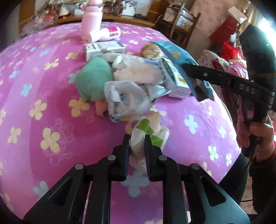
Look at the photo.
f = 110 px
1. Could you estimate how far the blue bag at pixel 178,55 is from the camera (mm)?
approximately 123 mm
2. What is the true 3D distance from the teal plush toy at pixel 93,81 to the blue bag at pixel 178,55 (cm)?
approximately 11.8 cm
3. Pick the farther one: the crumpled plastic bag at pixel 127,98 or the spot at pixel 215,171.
the spot at pixel 215,171
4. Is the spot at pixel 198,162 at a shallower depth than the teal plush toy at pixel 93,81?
nope
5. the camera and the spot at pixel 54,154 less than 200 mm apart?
yep
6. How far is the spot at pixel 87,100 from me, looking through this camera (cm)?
approximately 15.9 cm
